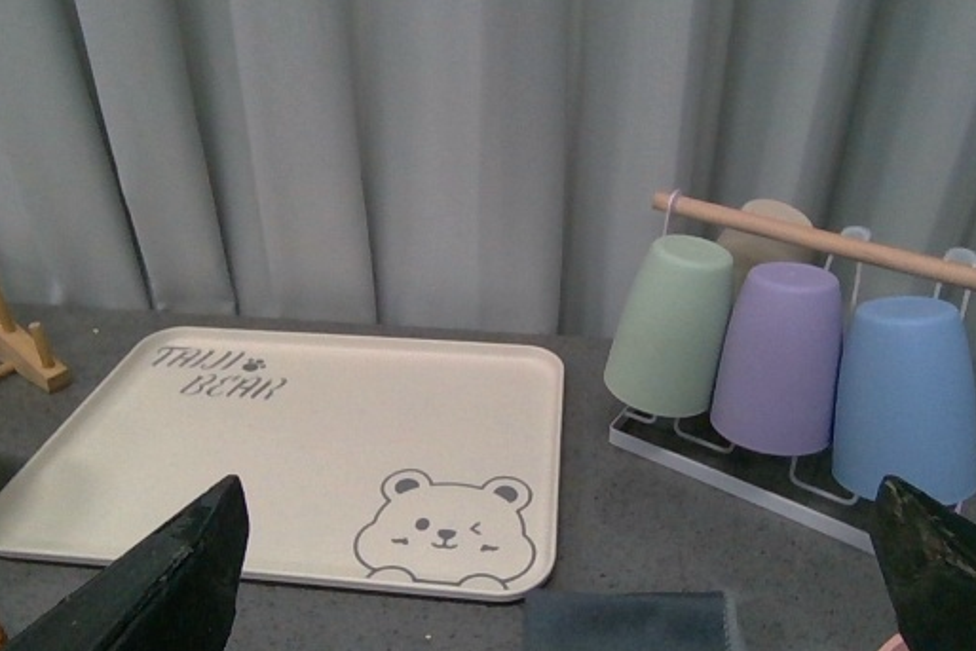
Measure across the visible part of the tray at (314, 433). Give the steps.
Actual size ≈ 38.1 cm
Opposite edges: (44, 444), (559, 476)
Size in pixels = sqrt((559 - 44)^2 + (476 - 444)^2) = 516 px
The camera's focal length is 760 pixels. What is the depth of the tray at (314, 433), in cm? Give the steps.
Depth = focal length * actual size / size in pixels = 760 * 38.1 / 516 = 56.1 cm
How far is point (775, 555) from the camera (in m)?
0.469
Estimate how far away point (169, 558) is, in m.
0.081
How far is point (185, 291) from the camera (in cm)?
72.9
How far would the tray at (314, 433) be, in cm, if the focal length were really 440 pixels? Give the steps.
Depth = focal length * actual size / size in pixels = 440 * 38.1 / 516 = 32.5 cm
